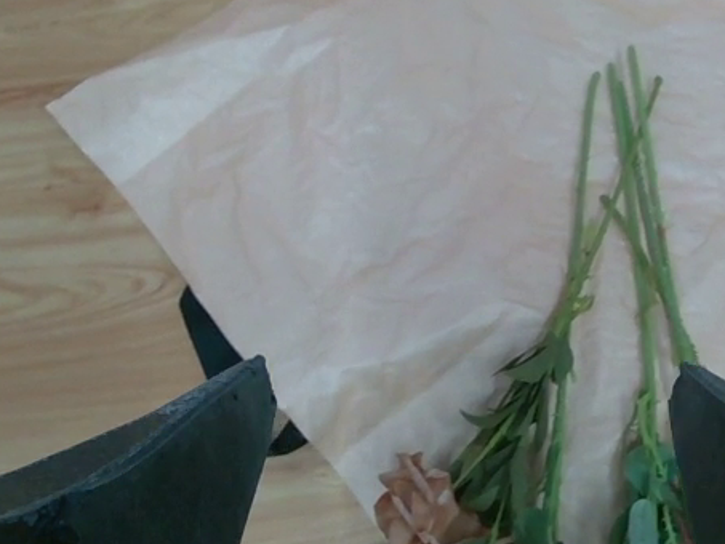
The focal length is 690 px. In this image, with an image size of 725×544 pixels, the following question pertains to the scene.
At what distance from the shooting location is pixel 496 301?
40.8 cm

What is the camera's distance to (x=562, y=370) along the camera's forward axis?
1.263 feet

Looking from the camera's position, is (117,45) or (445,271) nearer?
(445,271)

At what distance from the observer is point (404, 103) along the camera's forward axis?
1.500ft

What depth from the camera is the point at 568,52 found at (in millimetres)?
465

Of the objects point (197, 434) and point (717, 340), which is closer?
point (197, 434)

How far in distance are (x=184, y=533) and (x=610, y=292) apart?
35.6cm

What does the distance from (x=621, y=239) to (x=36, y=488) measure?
39.6 cm

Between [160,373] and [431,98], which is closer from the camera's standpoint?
[160,373]

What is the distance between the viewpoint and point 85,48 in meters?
0.493

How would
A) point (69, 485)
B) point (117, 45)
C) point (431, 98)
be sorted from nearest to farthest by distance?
point (69, 485) < point (431, 98) < point (117, 45)

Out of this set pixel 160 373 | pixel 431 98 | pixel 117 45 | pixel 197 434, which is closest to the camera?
pixel 197 434

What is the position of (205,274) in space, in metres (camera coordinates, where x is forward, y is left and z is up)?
(0.426, 0.090, -0.002)

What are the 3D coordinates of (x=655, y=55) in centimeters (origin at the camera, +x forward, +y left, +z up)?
(46.1, -20.4, 15.2)

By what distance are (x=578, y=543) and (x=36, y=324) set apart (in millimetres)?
340

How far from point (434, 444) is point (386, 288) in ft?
0.311

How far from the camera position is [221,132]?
460 millimetres

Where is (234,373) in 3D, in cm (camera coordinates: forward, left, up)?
(13.6, 2.4, -1.9)

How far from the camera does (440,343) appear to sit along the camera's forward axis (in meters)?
0.399

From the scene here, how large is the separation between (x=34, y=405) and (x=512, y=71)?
0.359 m

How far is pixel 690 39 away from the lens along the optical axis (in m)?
0.462

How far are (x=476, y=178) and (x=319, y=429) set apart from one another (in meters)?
0.183

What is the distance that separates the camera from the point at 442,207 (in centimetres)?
43.4
